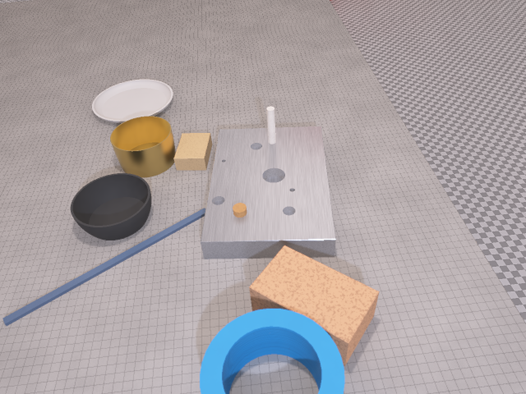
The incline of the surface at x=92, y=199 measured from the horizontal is 72 deg.
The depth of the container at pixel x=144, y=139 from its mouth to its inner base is 4.3 cm.
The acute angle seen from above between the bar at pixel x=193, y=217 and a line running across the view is 38 deg.
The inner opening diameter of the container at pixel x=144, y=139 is 7.8 cm.
